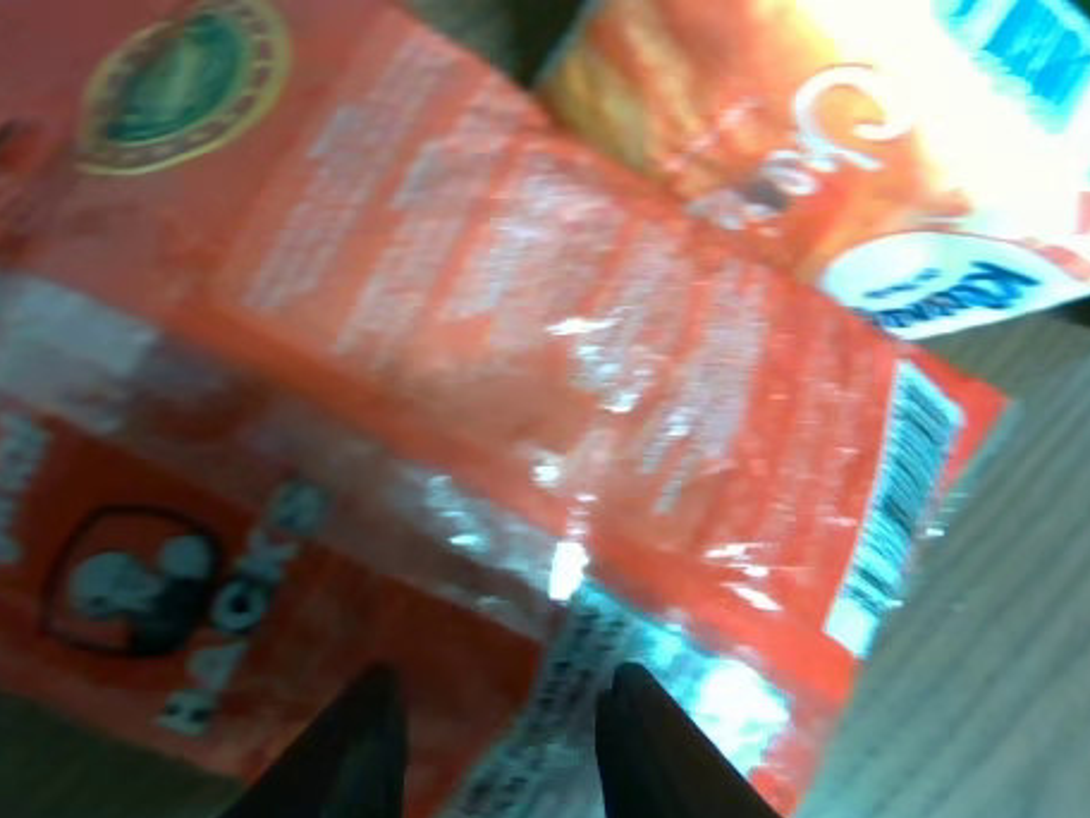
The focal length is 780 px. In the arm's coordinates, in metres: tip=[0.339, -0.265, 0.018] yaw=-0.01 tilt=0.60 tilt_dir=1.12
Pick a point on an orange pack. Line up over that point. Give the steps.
Orange pack: pixel (316, 391)
Going straight down, the gripper lands at: (486, 704)
Error right in the image ≈ -0.021 m
Error up in the image ≈ 0.037 m
Image right, in the arm's axes = (cos(yaw), sin(yaw)) = (cos(-0.01), sin(-0.01)) = (1.000, -0.010)
Image up, in the arm's axes = (-sin(yaw), cos(yaw)) = (0.010, 1.000)
Move = error right × image right + error up × image up = -0.021 × (1.000, -0.010) + 0.037 × (0.010, 1.000) = (-0.021, 0.037) m
Goal = tip + move = (0.339, -0.265) + (-0.021, 0.037) = (0.318, -0.228) m
Distance to move = √((-0.021)² + 0.037²) = 0.043 m
Lined up before the move (within 0.02 m)? 0.043 ≥ 0.02, so no
